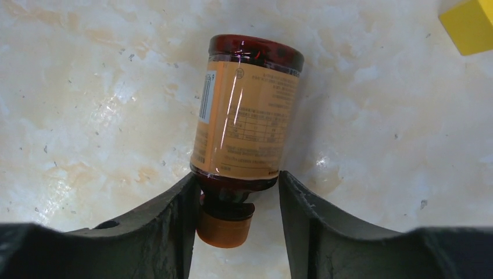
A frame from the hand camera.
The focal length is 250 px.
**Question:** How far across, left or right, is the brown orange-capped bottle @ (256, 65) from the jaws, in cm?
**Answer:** Right 0.8 cm.

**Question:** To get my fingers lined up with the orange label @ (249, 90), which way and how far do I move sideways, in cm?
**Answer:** Right 0.5 cm.

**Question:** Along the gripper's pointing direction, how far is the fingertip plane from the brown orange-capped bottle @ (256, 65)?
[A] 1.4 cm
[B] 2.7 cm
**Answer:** [A]

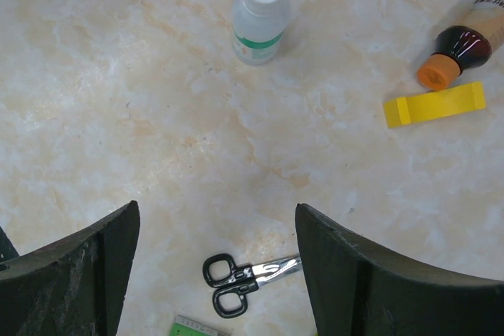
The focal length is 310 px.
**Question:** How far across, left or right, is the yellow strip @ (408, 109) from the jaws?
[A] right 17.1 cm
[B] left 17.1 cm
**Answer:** [A]

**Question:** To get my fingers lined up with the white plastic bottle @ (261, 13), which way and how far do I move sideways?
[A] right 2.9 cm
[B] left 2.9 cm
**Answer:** [A]

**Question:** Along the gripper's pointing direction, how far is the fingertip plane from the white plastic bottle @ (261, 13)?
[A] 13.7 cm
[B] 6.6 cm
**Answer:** [A]

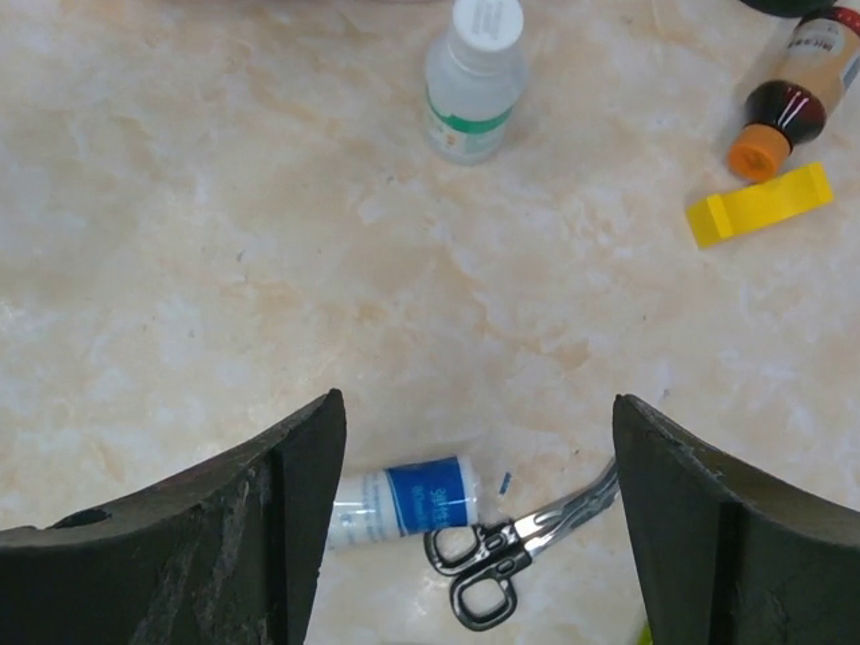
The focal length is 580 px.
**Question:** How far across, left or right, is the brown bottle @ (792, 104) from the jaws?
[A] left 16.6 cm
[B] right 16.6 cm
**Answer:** [B]

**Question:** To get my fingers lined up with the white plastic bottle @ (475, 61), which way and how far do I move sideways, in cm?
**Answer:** Left 0.3 cm.

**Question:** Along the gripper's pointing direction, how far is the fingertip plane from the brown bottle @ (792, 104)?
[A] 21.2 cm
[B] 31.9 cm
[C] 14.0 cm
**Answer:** [A]

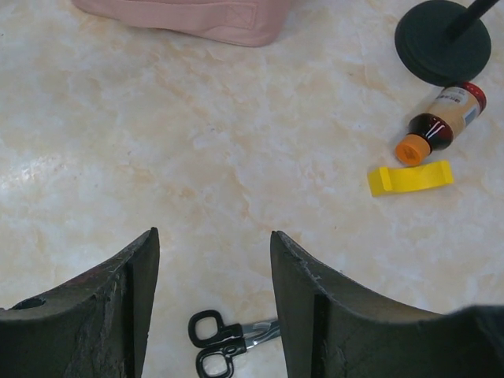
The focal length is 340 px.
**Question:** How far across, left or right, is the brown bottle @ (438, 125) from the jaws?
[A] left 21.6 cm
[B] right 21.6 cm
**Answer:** [B]

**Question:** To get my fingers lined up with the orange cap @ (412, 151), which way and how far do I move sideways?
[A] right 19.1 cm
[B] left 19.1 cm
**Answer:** [A]

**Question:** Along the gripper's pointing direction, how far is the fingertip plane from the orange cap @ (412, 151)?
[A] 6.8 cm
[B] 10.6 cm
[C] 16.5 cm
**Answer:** [C]

